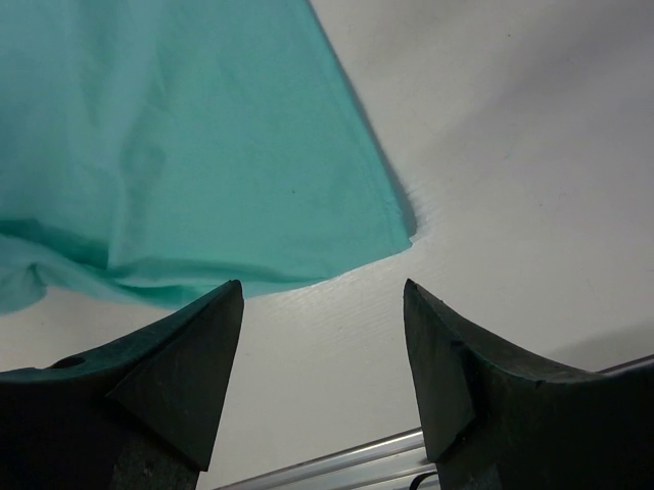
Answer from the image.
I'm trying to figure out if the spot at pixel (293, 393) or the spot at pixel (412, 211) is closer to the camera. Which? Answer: the spot at pixel (412, 211)
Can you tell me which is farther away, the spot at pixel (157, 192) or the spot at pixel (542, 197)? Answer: the spot at pixel (157, 192)
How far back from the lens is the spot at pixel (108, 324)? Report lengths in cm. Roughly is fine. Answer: approximately 40 centimeters
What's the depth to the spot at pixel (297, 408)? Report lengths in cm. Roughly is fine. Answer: approximately 38 centimeters
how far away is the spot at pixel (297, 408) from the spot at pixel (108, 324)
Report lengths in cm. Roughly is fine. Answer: approximately 21 centimeters
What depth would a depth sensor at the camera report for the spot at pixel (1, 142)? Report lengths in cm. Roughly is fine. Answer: approximately 33 centimeters
